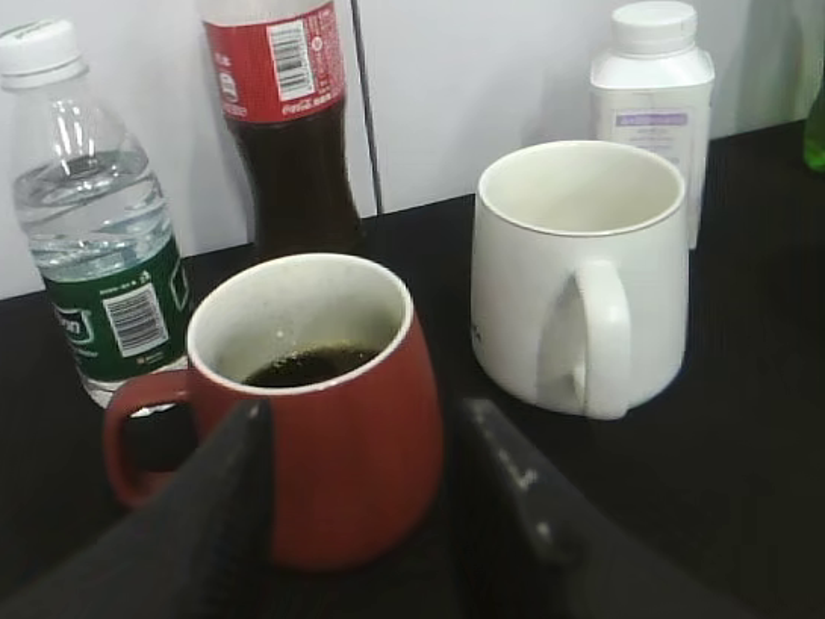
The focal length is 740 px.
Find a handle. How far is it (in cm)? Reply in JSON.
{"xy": [601, 388], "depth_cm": 25.5}
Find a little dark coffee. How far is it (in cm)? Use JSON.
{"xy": [326, 362], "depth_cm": 29.3}
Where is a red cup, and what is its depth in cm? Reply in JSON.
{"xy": [359, 433], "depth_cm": 23.0}
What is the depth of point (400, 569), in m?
0.258
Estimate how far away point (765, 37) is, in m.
0.482
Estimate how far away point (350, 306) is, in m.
0.286
